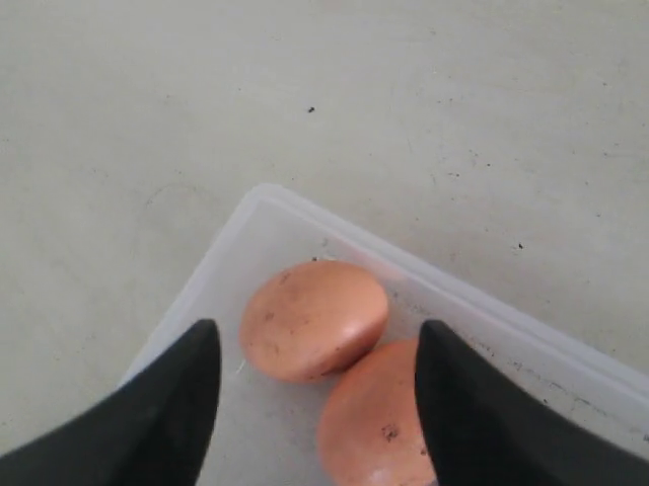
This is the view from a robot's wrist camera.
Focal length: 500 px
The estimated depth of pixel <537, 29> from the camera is 23 centimeters.
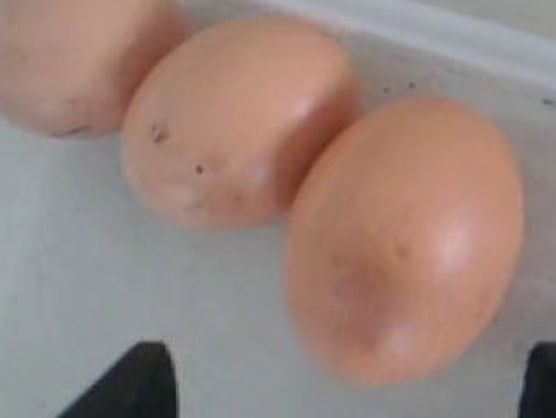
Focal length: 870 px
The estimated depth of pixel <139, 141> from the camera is 18 centimeters.
